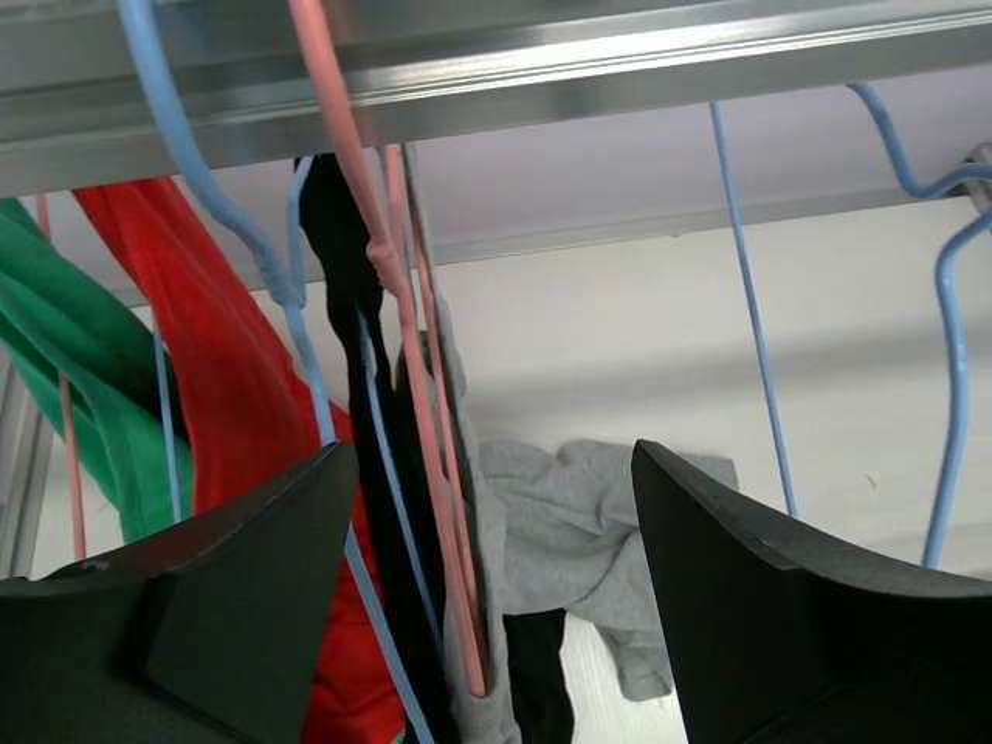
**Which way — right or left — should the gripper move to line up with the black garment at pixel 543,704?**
right

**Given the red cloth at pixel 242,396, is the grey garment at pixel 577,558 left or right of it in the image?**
right

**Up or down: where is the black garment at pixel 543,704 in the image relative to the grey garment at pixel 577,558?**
down

